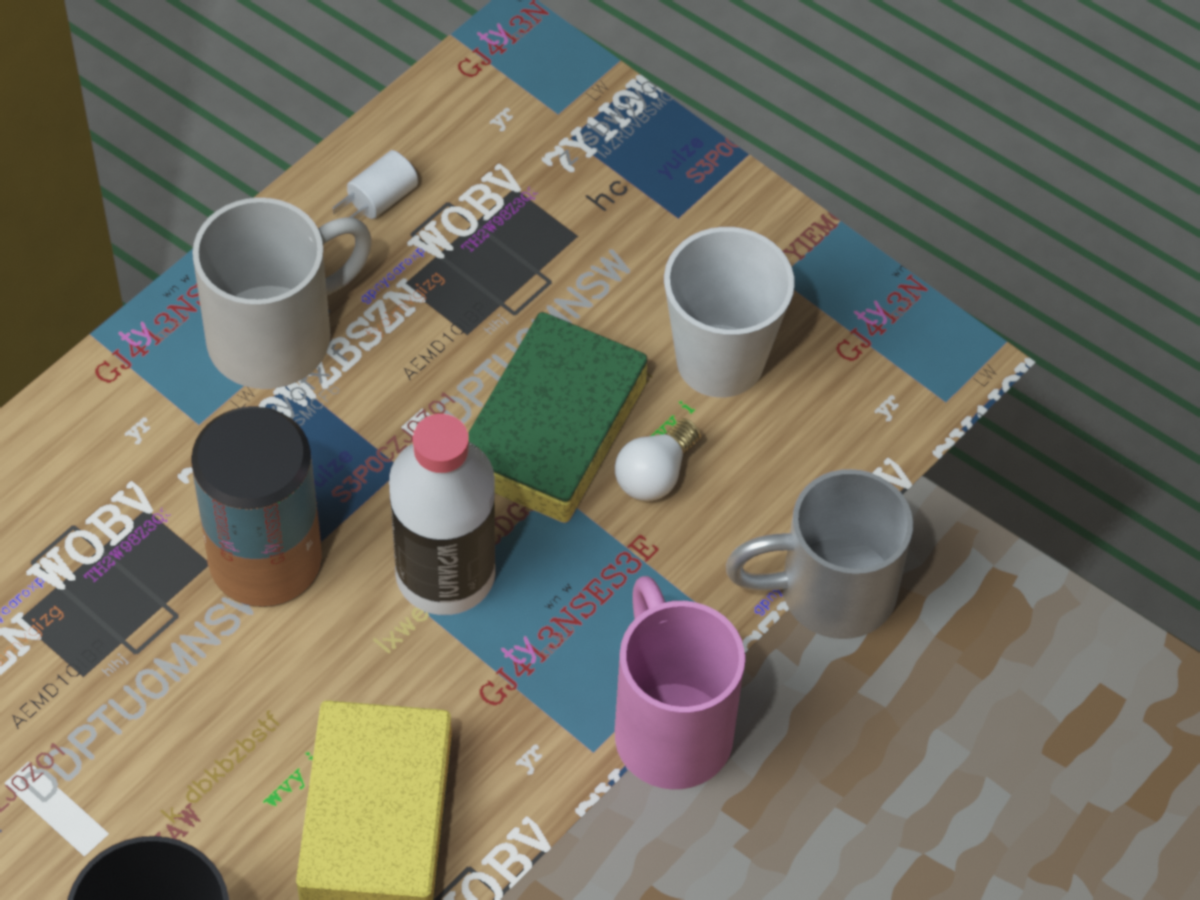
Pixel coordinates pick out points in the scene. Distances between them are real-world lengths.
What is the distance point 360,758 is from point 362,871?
0.067 m

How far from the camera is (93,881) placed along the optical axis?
161.2 centimetres

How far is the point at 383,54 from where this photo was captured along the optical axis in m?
2.817

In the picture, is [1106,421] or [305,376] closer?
[305,376]

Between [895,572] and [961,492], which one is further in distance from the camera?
[961,492]

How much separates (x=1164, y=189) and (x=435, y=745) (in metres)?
1.274

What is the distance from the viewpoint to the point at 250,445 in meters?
1.701

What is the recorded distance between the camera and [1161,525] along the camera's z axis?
101.60 inches

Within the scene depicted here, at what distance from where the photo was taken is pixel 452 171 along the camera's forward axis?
6.403ft

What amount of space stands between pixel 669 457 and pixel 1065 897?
34.1 centimetres

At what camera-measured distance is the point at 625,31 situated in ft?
9.310

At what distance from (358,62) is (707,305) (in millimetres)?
1014

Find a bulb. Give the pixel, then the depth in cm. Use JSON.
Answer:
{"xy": [655, 461], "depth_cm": 180.2}

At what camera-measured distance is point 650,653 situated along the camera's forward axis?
1.722 m

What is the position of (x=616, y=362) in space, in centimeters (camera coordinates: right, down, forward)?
(1.0, -5.2, 184.4)

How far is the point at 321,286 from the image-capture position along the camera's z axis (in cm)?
182.0

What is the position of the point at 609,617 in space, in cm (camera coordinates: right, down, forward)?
(0.6, 9.7, 179.0)
